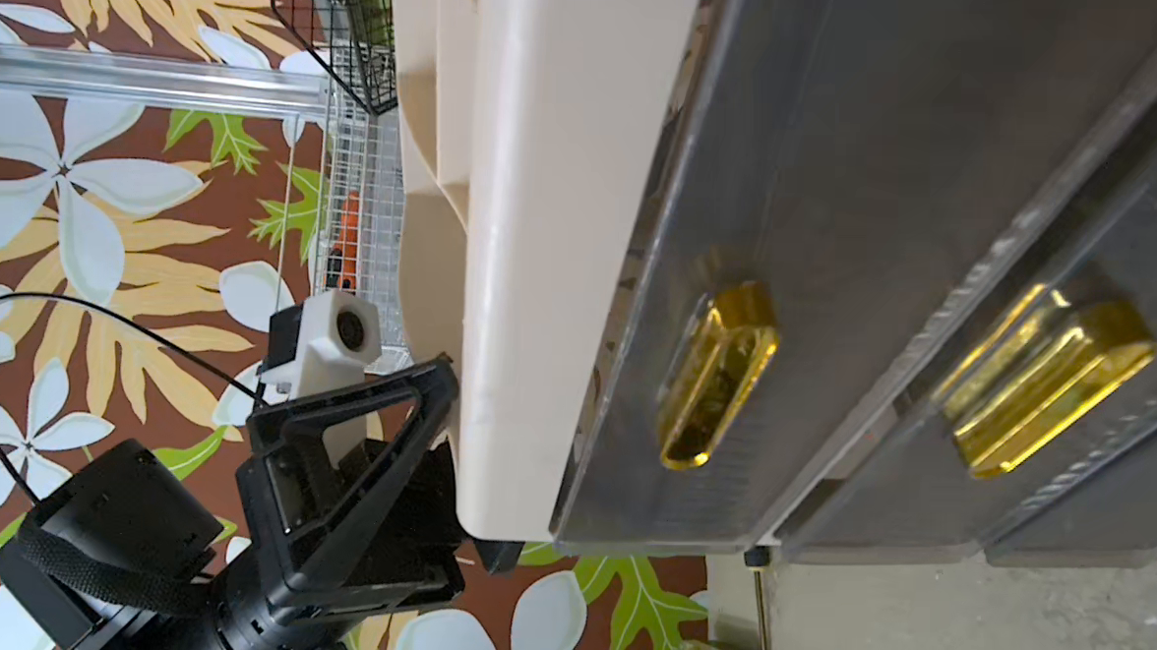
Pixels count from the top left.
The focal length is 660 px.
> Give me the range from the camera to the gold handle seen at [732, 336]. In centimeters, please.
The gold handle seen at [732, 336] is at a depth of 11.8 cm.
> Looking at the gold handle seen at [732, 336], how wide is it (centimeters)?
The gold handle seen at [732, 336] has a width of 1.5 cm.
